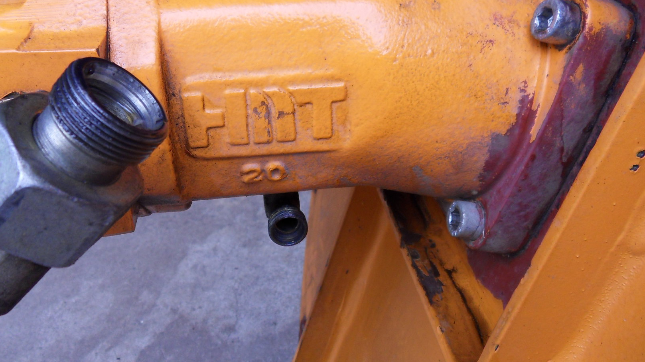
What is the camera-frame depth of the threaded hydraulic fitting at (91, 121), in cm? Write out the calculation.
Edges: (53, 164), (138, 80)
Real size across the view ~ 3.9 cm
Apparent size = sqrt((138 - 53)**2 + (164 - 80)**2) = 120 px
Focal length ~ 570 px
Depth = focal length * real size / apparent size = 570 * 3.9 / 120 = 18.5 cm
